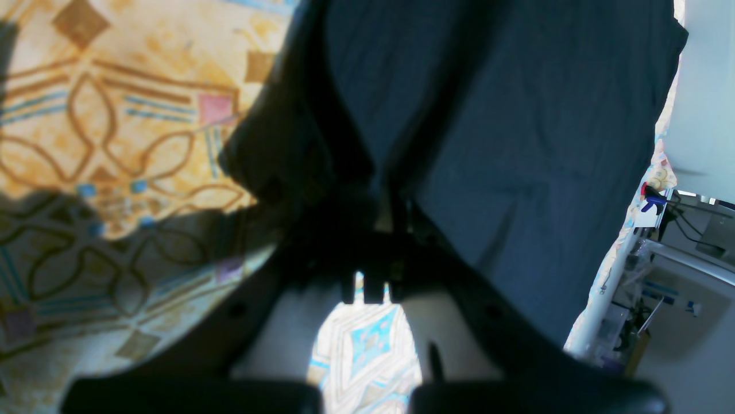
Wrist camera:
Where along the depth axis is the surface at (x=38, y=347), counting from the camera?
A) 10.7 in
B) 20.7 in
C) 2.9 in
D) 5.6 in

C)

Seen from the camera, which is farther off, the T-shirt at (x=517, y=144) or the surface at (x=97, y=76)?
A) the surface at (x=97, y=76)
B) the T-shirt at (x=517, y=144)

B)

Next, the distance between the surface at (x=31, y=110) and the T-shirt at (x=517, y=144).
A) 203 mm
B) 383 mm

A)

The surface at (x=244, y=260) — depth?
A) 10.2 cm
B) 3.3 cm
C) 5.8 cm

A)

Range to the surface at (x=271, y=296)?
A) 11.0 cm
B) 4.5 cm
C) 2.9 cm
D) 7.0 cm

D)

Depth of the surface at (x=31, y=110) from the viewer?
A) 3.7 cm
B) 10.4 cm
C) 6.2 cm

C)

